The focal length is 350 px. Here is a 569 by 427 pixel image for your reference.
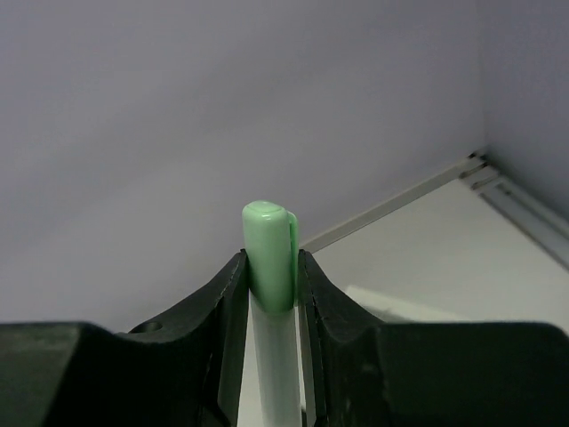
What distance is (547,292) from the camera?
357 millimetres

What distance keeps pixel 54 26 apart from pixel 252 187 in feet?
0.89

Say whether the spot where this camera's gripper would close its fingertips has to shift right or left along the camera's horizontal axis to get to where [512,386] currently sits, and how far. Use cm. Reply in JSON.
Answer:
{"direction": "right", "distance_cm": 2.5}

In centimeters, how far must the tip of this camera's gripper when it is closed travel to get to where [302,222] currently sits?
39.5

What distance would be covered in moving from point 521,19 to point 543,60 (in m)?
0.05

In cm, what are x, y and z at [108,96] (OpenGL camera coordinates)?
(-18.9, 12.7, -37.1)

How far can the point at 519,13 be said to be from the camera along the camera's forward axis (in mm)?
356

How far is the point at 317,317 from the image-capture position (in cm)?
8.3

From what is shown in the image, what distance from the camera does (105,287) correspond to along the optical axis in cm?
53.2

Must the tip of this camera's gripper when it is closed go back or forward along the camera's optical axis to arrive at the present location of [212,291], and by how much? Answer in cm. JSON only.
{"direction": "back", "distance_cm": 4.8}

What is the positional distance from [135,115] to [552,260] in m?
0.48

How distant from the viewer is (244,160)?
0.46m

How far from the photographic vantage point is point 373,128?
47.3 centimetres

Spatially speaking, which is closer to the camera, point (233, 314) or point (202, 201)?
point (233, 314)

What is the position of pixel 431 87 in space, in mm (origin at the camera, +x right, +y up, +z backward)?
(189, 167, -454)

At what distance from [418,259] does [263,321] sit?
0.36 m

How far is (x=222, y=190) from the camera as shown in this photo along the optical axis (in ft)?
1.56

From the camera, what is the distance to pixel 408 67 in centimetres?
42.9

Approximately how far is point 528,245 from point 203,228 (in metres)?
0.41

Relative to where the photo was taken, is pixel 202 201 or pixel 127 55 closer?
pixel 127 55

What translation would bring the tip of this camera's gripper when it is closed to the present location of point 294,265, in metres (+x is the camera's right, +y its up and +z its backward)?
(0.009, -0.001, 0.007)

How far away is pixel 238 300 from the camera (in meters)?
0.11

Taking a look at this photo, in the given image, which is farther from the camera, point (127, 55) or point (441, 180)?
point (441, 180)

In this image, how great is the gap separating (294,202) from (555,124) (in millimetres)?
325

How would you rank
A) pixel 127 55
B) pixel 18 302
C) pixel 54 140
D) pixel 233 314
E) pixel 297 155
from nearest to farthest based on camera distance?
pixel 233 314 → pixel 127 55 → pixel 54 140 → pixel 297 155 → pixel 18 302

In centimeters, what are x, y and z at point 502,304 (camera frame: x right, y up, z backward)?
(22.9, -9.4, -36.7)

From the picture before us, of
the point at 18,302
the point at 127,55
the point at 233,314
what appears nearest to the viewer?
the point at 233,314
